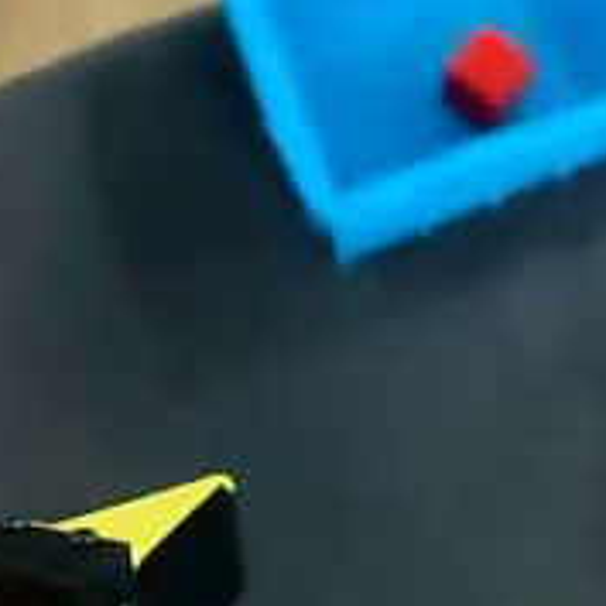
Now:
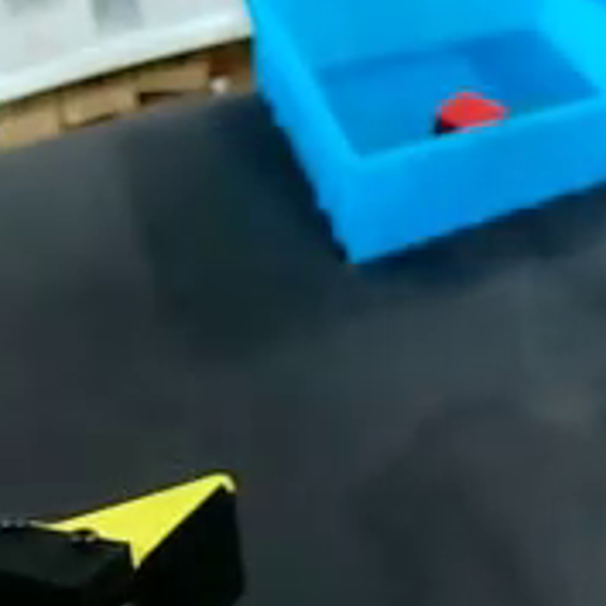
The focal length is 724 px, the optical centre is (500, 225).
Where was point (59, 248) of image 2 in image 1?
[22, 244]
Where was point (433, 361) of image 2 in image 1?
[433, 389]
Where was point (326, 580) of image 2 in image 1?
out of view
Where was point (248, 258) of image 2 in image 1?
[227, 254]
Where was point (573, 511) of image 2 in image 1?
[569, 563]
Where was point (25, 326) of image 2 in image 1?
out of view
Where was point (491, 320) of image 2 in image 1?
[501, 336]
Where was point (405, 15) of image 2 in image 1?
out of view
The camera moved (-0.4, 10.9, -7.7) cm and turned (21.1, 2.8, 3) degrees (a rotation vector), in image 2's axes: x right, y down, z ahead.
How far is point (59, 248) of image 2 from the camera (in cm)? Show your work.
Same point in image 1: (22, 244)
Lens distortion: too large to triangulate
Estimated depth ~ 32.6 cm
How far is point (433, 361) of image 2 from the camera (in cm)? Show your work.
Same point in image 1: (433, 389)
Lens distortion: small
Without the rotation = (433, 389) rotated by (-21.1, -2.8, -3) degrees = (400, 718)
Parallax in y = 718 - 361 = 357 px
Pixels from centre = 718 - 225 = 493 px
Depth = (focal length * move down - pixels from centre * move ahead) / parallax = (724 * 10.9 - 493 * (-7.7)) / 357 = (7891.6 - (-3796.1)) / 357 = 11687.7 / 357 = 32.7 cm
